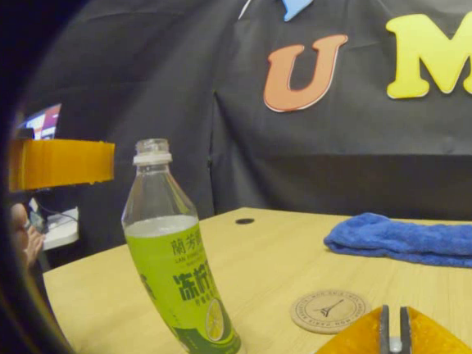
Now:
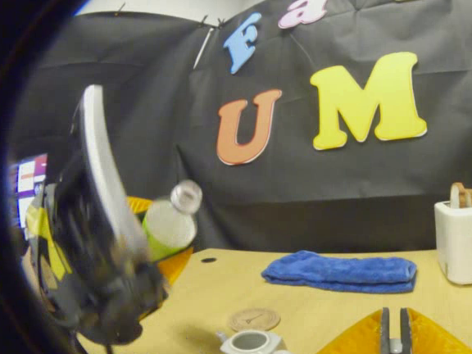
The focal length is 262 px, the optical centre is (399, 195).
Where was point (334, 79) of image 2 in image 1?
[416, 27]
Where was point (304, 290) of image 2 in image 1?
[385, 262]
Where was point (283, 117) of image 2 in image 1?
[348, 63]
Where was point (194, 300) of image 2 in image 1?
[235, 271]
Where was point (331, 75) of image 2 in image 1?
[412, 23]
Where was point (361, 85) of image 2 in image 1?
[448, 35]
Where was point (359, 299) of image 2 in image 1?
[464, 275]
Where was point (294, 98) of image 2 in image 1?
[363, 44]
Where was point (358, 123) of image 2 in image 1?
[444, 73]
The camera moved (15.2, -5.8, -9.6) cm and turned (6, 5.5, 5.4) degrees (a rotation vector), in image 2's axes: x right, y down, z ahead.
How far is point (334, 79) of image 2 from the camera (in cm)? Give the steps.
Same point in image 1: (416, 27)
Lens distortion: too large to triangulate
Estimated depth ≈ 78.8 cm
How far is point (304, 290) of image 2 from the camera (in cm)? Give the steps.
Same point in image 1: (385, 262)
Lens distortion: too large to triangulate
Estimated depth ≈ 48.7 cm
